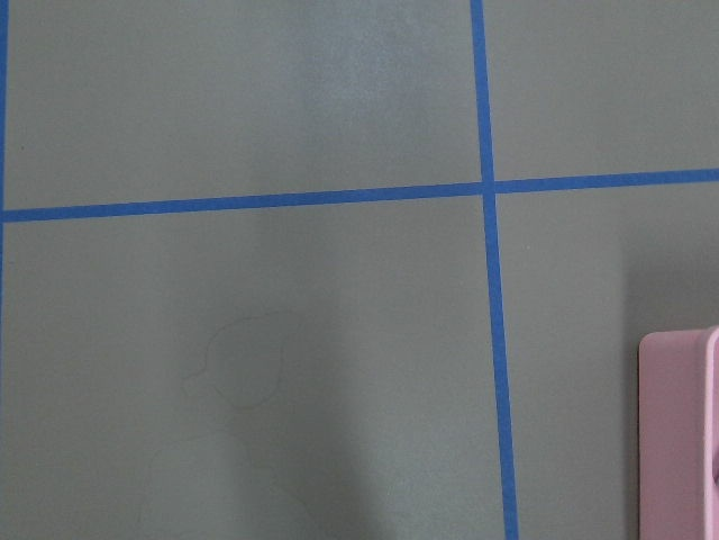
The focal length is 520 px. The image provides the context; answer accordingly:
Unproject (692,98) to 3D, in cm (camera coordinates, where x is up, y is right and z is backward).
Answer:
(13.3, 26.0, -40.6)

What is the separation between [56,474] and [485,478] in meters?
0.332

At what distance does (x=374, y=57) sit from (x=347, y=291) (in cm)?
19.0

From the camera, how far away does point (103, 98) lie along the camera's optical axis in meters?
0.428

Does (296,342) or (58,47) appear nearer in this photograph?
(296,342)

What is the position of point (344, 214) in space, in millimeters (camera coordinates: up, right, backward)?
(43, -13, -411)

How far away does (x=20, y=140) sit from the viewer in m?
0.429

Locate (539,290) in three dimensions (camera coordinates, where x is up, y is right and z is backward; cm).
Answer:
(-1.7, 13.7, -39.9)

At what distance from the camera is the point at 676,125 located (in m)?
0.405

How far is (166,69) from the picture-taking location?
1.404 ft

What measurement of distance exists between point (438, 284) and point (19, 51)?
1.313ft

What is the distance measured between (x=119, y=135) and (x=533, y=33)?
1.132 ft

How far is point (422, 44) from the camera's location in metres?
0.420

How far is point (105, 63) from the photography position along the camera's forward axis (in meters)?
0.431

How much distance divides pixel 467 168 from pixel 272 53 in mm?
185

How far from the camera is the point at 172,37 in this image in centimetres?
43.0

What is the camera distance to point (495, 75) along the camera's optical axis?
0.415 m

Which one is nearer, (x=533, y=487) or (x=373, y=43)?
(x=533, y=487)

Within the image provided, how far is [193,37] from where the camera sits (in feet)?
1.407

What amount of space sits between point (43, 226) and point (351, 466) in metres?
0.312
